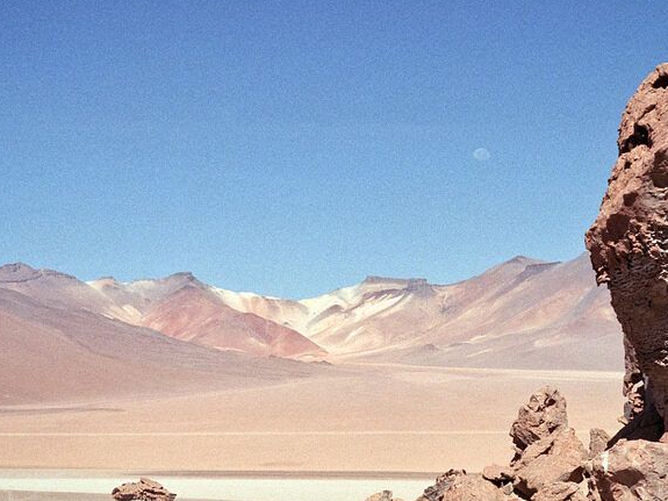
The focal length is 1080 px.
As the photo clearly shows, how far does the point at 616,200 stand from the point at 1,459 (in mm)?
38505

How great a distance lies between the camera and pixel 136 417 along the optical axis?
64.7 meters

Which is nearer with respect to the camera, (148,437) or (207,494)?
(207,494)

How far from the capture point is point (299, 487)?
3109 centimetres

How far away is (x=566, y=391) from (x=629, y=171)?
225 feet

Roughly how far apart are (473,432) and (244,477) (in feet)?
55.9

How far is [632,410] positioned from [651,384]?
80.6 inches

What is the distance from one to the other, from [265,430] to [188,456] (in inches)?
440

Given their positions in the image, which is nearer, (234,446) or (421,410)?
(234,446)

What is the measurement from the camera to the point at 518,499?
10.6m

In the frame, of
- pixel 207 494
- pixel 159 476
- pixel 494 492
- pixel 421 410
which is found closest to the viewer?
pixel 494 492

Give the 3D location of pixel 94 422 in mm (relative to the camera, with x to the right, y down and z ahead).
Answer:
(-13688, 9816, 61849)

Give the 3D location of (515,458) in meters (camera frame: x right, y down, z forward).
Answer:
(1.98, 2.27, 11.92)

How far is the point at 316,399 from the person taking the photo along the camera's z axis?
244 feet

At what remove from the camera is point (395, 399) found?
73222mm

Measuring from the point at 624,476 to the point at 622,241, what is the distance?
216 centimetres

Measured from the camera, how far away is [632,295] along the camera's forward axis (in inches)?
375

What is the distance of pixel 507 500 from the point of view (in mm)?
10657

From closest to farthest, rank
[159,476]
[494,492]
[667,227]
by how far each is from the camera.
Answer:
[667,227]
[494,492]
[159,476]

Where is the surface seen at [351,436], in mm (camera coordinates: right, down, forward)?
(783, 8412, 49242)

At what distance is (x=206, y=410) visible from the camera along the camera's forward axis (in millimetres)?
68543

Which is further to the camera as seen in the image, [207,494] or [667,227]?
[207,494]

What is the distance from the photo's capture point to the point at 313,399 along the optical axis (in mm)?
74398
